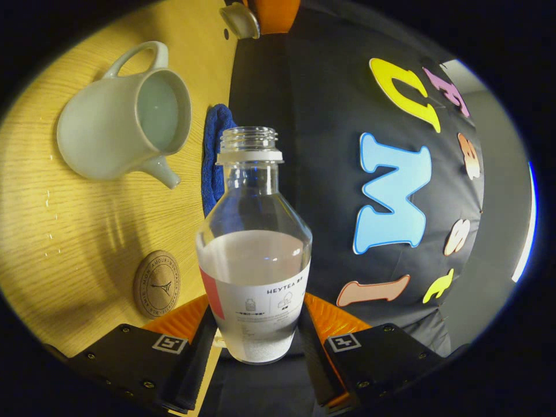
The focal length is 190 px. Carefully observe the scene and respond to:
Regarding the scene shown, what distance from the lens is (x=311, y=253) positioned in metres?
0.462

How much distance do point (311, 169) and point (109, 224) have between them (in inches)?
15.68

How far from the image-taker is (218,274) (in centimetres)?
7.5

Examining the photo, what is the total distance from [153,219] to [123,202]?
0.048 meters

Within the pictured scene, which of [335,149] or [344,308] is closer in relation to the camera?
[335,149]

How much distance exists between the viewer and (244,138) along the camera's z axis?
76mm

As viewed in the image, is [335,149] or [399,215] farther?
[399,215]

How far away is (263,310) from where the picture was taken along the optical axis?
7.9 centimetres

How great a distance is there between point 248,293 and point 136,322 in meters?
0.144

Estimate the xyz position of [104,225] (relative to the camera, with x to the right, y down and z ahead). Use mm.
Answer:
(-127, 13, 90)

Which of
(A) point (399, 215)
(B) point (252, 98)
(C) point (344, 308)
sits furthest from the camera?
(C) point (344, 308)

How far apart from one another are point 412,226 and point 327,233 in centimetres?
31.7

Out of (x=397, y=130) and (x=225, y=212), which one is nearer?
(x=225, y=212)

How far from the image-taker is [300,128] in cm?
39.7

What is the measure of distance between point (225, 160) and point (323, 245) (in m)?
0.425

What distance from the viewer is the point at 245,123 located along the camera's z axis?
397 millimetres

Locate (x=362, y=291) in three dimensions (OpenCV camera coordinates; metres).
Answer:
(0.295, 0.307, 0.514)

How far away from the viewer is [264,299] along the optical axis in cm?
7.7

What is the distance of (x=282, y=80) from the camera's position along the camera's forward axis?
1.222 ft

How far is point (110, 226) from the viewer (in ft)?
0.317

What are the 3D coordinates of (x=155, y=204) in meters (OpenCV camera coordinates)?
(-0.128, -0.005, 0.163)

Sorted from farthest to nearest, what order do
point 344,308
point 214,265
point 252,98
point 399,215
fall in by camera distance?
1. point 344,308
2. point 399,215
3. point 252,98
4. point 214,265

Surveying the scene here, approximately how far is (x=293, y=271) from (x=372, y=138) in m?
0.469
